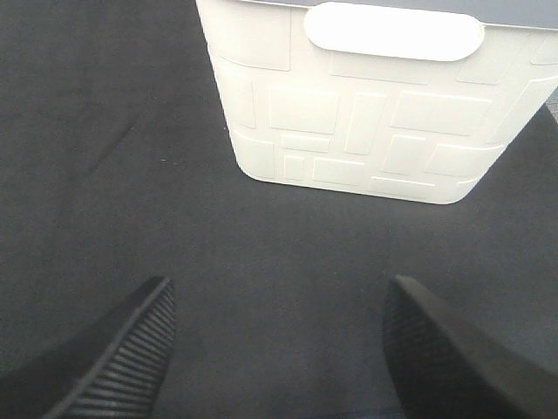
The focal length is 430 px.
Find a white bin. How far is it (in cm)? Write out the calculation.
Position in the image: (369, 99)
Edges: (222, 101), (543, 101)
Size in pixels = 543 − 222 = 321 px
Actual size ≈ 20.5 cm
Distance = focal length × actual size / size in pixels = 430 × 20.5 / 321 = 27.5 cm
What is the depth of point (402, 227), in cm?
36.7
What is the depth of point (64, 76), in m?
0.473
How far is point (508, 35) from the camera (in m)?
0.226
